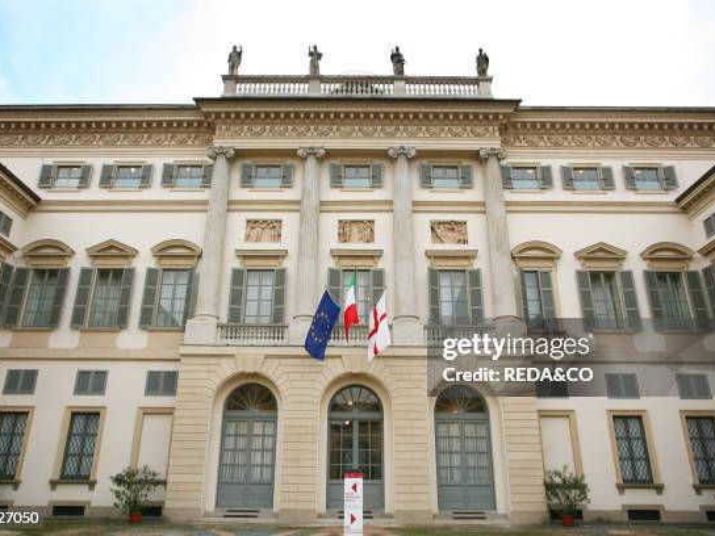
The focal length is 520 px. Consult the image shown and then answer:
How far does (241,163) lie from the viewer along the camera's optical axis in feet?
65.7

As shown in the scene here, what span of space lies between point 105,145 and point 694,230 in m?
22.5

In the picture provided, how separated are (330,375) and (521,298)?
23.4 ft

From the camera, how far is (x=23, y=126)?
20.2 meters

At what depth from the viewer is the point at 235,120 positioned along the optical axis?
1984 cm

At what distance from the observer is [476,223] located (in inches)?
755

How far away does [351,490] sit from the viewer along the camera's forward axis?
9101mm

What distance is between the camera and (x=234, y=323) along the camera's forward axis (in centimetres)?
1746

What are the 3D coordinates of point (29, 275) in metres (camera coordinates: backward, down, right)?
(-18.68, 0.26, -11.78)

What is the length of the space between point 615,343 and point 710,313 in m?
3.42

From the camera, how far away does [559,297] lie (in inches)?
724

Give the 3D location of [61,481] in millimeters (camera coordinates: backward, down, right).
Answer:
(-16235, 6666, -9250)

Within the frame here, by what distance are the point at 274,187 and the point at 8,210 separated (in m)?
9.44

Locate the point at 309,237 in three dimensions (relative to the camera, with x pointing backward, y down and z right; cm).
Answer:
(-1846, -109, -170)

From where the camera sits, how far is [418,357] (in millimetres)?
16901

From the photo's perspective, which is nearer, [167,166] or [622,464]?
[622,464]

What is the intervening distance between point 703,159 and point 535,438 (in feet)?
42.3

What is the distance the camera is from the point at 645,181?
20.0 meters

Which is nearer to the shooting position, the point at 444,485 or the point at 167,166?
the point at 444,485

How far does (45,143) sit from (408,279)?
15086mm
